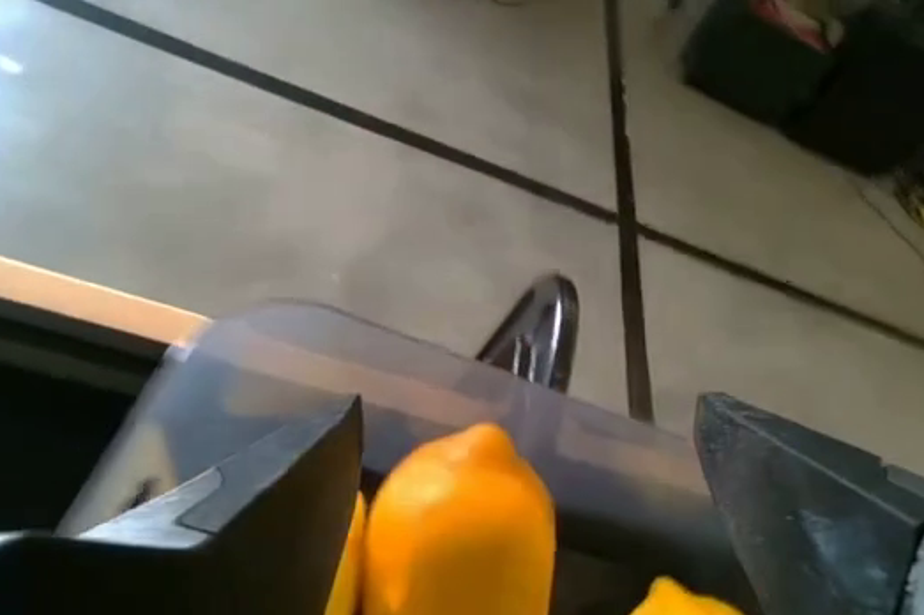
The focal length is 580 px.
1. how far is the lemon at (462, 520) in front of gripper along the direction its pointing
In millimetres, please. Answer in JSON.
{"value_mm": 7}
2. how far left right up down to get on the lemon at (462, 520)
In millimetres, please. Answer in JSON. Use signs: + is right and down.
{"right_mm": -16, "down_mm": 30}
